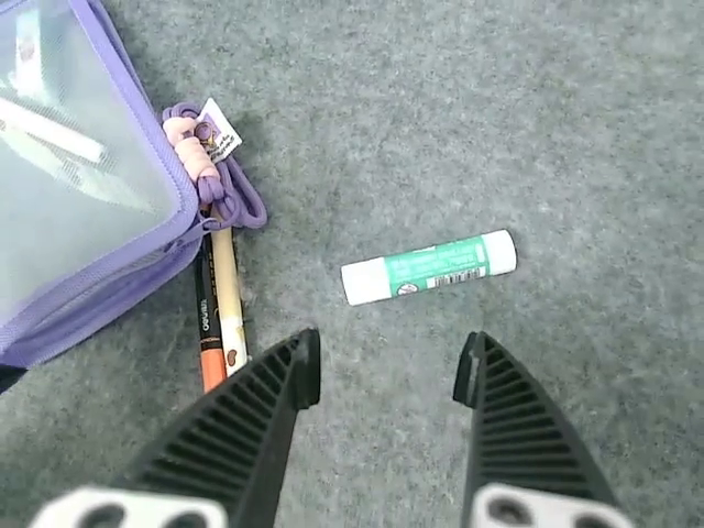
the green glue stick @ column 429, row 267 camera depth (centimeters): 23.5
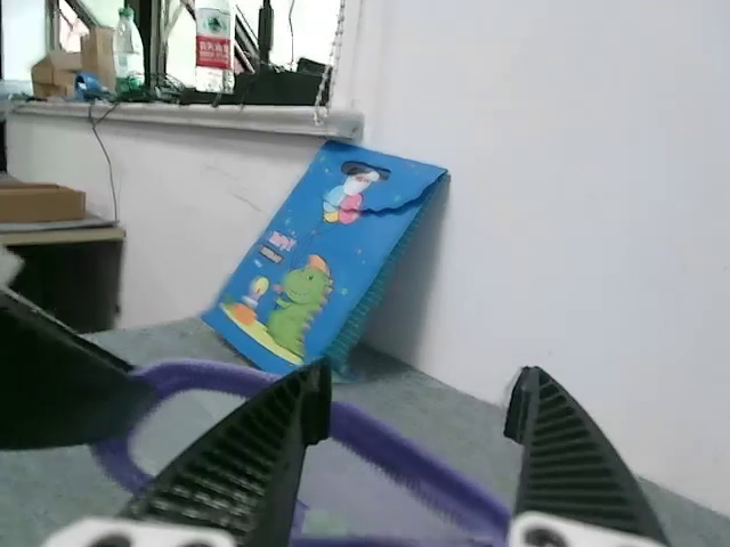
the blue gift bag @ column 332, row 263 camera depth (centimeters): 53.0
